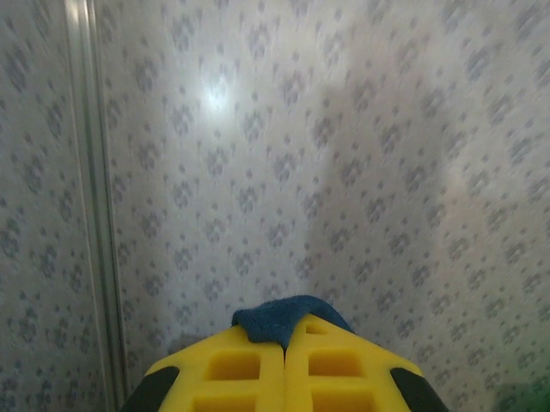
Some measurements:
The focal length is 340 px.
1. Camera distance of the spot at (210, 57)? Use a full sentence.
In camera coordinates, the spot at (210, 57) has a depth of 518 mm.
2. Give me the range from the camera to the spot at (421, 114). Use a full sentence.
From the lens, the spot at (421, 114) is about 554 mm away.
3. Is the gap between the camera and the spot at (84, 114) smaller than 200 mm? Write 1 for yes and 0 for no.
0
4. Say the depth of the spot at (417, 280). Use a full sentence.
From the viewpoint of this photo, the spot at (417, 280) is 664 mm away.
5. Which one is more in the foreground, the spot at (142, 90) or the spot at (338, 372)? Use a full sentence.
Depth-wise, of the spot at (142, 90) and the spot at (338, 372), the nearer is the spot at (338, 372).
